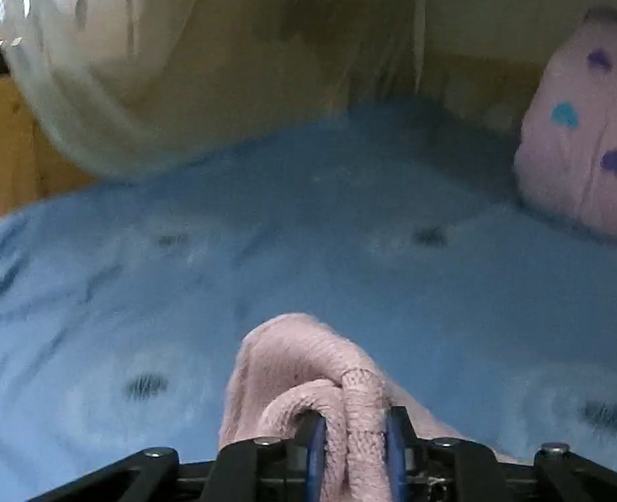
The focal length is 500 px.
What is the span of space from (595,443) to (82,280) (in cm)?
56.2

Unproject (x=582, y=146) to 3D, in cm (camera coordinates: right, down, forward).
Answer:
(40.0, -16.5, 65.0)

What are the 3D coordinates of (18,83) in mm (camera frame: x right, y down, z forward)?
(-434, -257, 621)

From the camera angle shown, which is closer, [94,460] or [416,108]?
[94,460]

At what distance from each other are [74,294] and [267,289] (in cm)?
22.8

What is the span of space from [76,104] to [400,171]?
2.053ft

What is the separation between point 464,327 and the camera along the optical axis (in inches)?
18.79

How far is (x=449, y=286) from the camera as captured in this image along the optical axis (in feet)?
1.84

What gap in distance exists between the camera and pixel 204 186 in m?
0.83

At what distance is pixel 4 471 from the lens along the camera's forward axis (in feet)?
0.98

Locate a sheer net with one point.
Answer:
(159, 52)

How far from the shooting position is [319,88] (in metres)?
1.15

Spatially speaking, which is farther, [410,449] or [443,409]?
[443,409]

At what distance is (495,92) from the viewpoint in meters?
1.29

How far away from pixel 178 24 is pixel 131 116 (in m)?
0.19

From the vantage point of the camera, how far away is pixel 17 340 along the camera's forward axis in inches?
17.69

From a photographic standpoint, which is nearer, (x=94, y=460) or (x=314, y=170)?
(x=94, y=460)

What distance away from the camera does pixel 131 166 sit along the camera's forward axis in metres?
0.82
